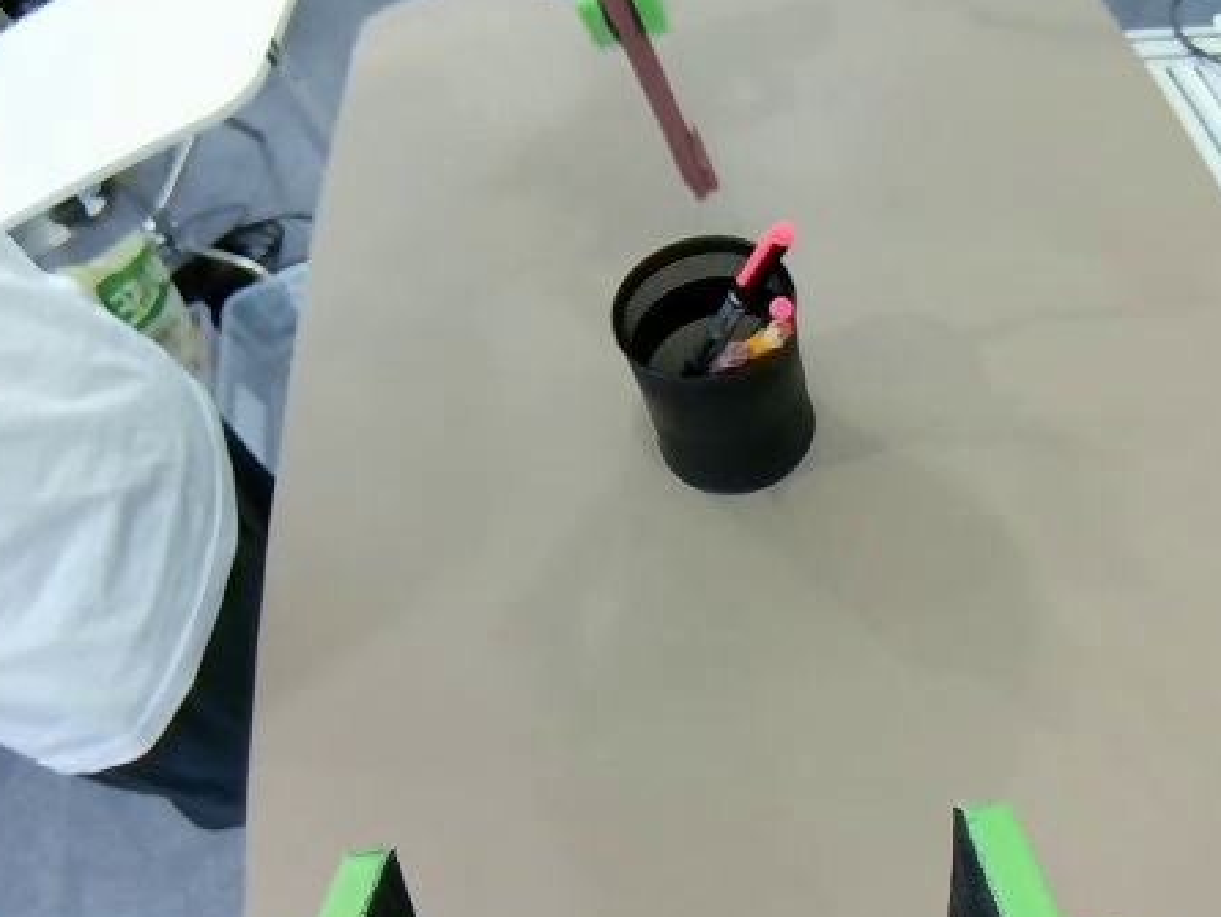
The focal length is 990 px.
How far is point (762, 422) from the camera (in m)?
0.448
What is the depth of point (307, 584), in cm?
53.2
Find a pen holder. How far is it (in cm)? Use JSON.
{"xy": [732, 428], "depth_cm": 44.3}
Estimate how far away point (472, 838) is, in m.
0.453
